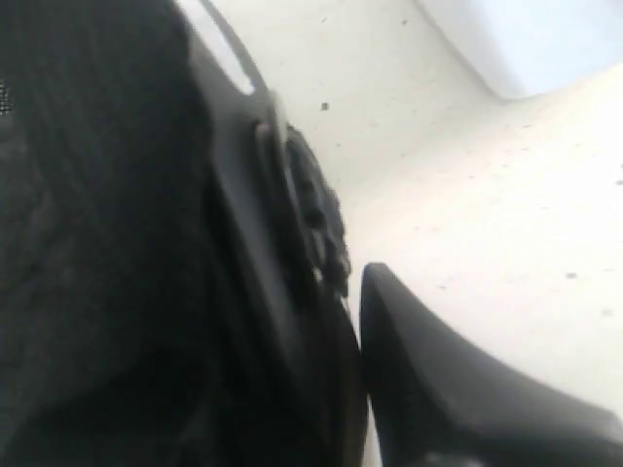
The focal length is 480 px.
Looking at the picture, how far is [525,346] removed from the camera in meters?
0.248

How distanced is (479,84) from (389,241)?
10.1 cm

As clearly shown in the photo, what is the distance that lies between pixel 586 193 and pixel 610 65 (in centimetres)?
7.2

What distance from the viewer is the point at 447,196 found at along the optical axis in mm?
258

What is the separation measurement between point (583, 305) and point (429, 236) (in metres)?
0.086

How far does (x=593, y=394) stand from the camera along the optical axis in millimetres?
247

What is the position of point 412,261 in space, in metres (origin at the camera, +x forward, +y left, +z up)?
(0.253, -0.054, -0.026)

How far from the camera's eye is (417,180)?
0.850 ft

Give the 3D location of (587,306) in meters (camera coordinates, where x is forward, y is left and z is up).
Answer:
(0.251, -0.144, -0.049)

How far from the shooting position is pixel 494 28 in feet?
0.869

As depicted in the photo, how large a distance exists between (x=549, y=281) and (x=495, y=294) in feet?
0.095

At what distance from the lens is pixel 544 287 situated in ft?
0.827

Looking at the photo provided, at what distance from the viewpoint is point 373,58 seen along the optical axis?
27.0 cm

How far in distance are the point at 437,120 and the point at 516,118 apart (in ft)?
0.139

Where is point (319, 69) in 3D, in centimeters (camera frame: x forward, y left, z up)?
(26.9, -0.6, 8.0)

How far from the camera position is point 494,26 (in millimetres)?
265

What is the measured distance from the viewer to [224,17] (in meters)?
0.272
